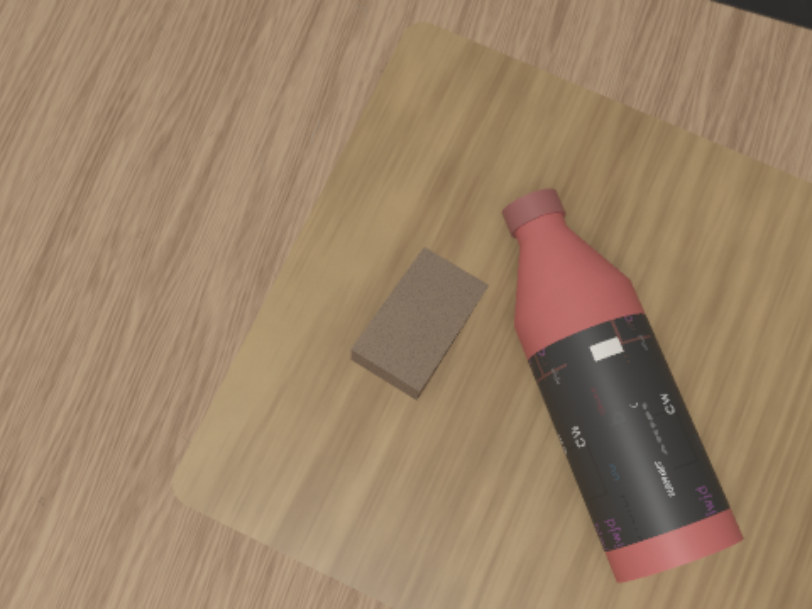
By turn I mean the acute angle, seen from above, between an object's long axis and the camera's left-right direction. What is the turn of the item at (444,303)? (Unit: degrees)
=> 58
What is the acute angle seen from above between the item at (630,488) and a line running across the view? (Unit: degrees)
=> 70
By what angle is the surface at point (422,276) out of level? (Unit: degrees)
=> 19
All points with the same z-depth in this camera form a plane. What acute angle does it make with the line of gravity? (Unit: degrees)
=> 74
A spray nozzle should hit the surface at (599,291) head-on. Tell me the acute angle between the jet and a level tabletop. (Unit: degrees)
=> 79
